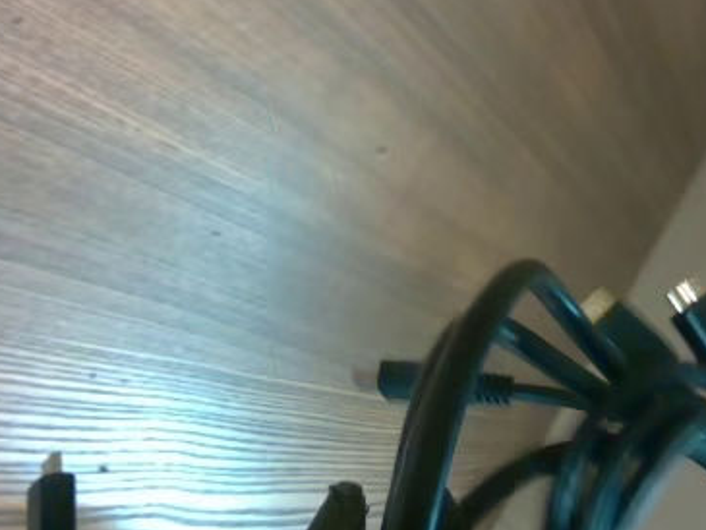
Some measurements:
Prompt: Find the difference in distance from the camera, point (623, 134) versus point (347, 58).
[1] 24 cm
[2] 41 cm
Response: 1

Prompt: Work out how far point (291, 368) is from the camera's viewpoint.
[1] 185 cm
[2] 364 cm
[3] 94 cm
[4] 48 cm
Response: 4

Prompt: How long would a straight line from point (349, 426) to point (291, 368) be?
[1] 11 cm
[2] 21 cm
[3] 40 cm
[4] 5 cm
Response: 1

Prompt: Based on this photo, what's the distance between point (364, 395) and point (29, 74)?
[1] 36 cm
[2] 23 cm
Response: 1

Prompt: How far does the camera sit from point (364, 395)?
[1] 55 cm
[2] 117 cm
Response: 1

